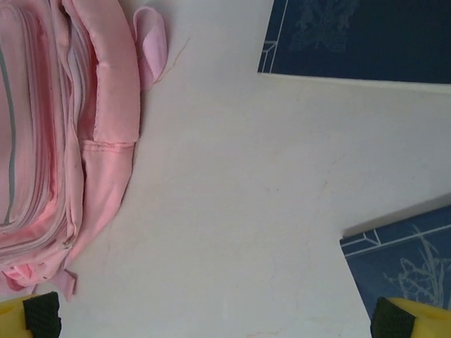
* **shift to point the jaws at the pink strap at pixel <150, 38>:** left: 51 millimetres / up: 70 millimetres
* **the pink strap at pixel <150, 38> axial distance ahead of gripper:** 210 millimetres
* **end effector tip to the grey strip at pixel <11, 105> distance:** 305 millimetres
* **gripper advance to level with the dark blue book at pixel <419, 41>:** 100 millimetres
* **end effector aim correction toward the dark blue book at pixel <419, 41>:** right: 96 millimetres / up: 70 millimetres
